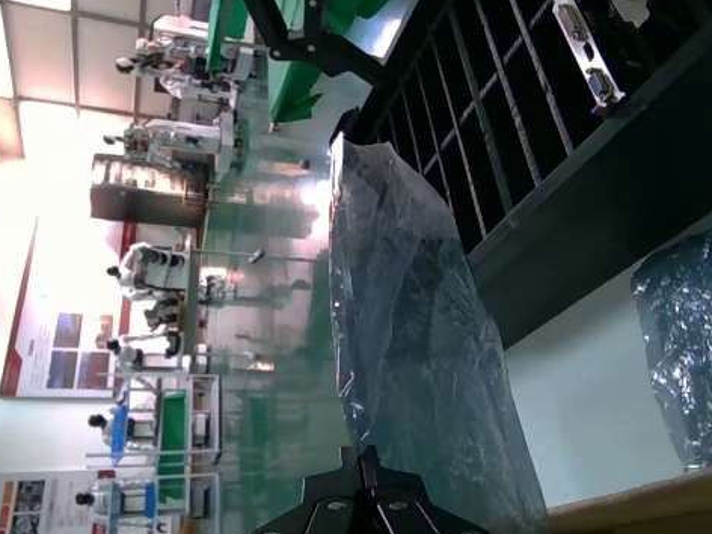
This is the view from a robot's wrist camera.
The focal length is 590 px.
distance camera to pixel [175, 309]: 4.89 metres
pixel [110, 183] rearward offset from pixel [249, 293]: 1.19 metres
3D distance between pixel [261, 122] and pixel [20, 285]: 3.88 metres
